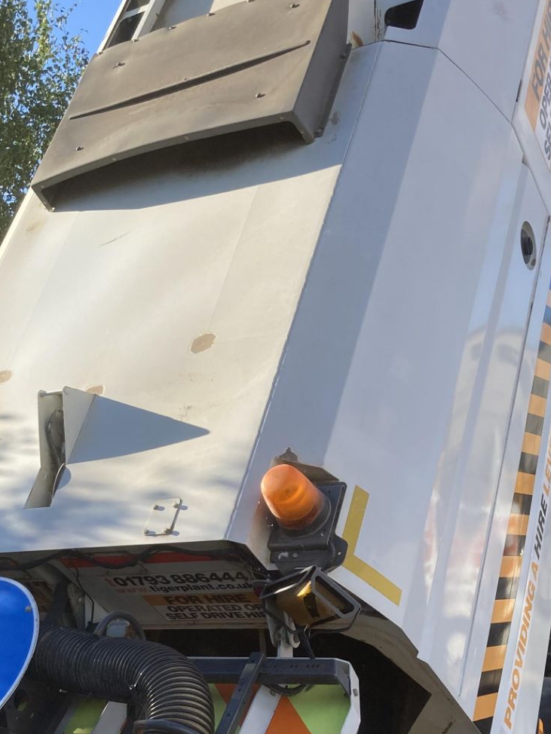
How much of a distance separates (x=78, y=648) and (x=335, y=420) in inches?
39.6

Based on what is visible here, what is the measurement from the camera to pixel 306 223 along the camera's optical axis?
134 inches

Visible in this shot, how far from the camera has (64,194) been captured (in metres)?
4.29

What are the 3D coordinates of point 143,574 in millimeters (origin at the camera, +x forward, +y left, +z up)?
(3094, 410, -643)

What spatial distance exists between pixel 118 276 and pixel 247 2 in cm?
125

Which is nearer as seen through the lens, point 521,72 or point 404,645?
point 404,645

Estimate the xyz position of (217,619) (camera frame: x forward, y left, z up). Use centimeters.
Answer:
(324, 19, -82)

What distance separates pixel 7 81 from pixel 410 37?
6054 millimetres

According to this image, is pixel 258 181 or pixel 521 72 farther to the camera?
pixel 521 72

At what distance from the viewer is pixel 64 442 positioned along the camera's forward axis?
3.28 metres

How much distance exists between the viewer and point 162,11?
481 centimetres

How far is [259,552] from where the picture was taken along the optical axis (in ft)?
9.11

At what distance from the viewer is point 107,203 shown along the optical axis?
4100 mm

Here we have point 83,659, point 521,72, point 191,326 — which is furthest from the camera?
point 521,72

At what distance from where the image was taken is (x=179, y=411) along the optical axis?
10.3ft

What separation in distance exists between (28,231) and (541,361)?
2181mm

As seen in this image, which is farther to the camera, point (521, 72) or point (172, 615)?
point (521, 72)

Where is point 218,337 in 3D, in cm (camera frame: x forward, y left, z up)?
(328, 18, 9)

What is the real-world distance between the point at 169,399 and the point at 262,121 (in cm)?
105

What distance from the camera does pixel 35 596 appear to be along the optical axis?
10.8ft

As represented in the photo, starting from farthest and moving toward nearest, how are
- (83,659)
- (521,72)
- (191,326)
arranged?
1. (521,72)
2. (191,326)
3. (83,659)

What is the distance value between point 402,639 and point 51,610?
1.11m

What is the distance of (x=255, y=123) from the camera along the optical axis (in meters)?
3.64
